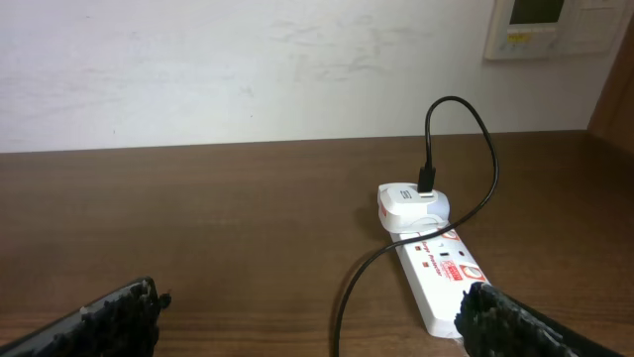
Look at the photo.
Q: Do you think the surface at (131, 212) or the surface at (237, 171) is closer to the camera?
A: the surface at (131, 212)
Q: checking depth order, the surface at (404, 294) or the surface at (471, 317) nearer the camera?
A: the surface at (471, 317)
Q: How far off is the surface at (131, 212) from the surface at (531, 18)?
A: 68.0 cm
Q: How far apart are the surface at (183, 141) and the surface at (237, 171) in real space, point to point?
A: 16.0 cm
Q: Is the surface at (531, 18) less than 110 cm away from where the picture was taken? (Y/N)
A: Y
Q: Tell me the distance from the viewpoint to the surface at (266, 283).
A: 31.9 cm
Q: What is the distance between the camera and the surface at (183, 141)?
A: 60.8 cm
